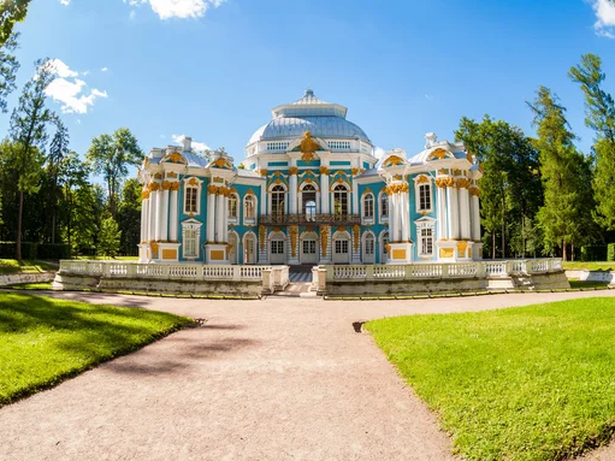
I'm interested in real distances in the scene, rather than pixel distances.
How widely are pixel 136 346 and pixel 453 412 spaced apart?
5.60m

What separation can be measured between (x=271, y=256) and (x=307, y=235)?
308 centimetres

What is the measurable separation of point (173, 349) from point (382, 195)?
23730 mm

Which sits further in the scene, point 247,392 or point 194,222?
point 194,222

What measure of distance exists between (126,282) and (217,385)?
578 inches

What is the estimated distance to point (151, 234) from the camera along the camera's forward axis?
2671cm

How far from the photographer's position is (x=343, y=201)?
30762 mm

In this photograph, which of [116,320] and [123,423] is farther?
[116,320]

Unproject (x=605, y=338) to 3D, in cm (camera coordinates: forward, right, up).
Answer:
(640, 457, -166)

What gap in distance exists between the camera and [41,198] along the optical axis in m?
42.1

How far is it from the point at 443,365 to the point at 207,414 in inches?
123

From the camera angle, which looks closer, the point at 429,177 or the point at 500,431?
the point at 500,431

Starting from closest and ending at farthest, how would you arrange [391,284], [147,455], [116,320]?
1. [147,455]
2. [116,320]
3. [391,284]

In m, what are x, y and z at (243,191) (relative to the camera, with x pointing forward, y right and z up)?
(30.44, -4.61, 2.79)

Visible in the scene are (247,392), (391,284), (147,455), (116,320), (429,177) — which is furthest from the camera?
(429,177)

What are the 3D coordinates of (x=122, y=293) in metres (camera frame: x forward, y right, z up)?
(17.39, -7.63, -2.58)

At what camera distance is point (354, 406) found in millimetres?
4879

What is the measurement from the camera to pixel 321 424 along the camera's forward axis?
4.39m

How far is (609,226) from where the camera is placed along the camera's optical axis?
2950 cm

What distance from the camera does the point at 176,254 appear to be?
86.7 feet

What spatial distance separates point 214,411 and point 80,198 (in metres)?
46.9

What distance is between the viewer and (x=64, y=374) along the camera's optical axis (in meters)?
5.79

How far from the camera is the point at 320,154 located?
3045 centimetres
